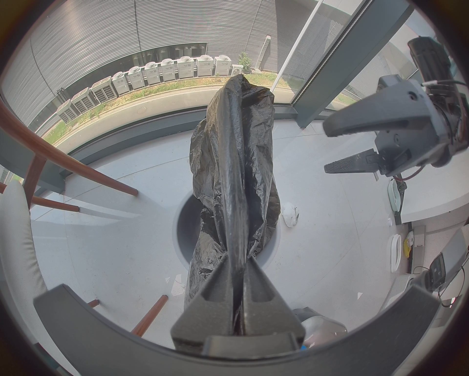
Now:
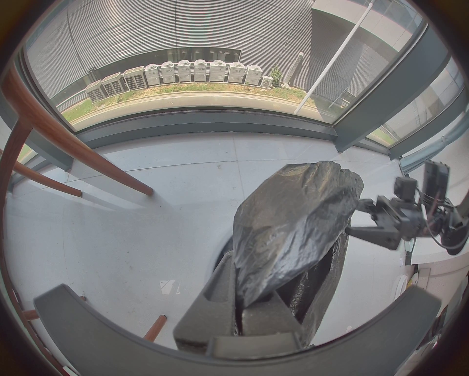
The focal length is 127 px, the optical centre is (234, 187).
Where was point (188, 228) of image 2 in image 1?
[171, 215]
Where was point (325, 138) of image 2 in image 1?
[286, 117]
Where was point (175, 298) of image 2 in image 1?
[172, 277]
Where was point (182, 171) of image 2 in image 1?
[159, 171]
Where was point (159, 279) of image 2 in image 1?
[157, 264]
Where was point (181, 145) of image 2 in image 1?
[154, 149]
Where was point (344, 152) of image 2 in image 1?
[307, 127]
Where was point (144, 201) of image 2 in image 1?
[132, 201]
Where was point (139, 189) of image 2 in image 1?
[127, 192]
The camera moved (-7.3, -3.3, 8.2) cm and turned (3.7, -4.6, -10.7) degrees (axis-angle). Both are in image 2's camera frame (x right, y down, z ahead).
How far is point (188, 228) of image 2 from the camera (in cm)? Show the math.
Same point in image 1: (171, 215)
Lens distortion: small
Without the rotation = (171, 215) rotated by (-3.7, 4.6, 10.7) degrees = (178, 211)
Shift in y = 211 - 228 = -17 px
Pixels from centre = 211 - 187 = 24 px
Depth = (focal length * move down - pixels from centre * move ahead) / shift = (127 * (-3.3) - 24 * 8.2) / (-17) = (-419.1 - 196.8) / (-17) = -615.9 / (-17) = 36.2 cm
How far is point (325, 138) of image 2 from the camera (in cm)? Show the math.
Same point in image 1: (286, 117)
Lens distortion: too large to triangulate
Estimated depth ≈ 62.6 cm
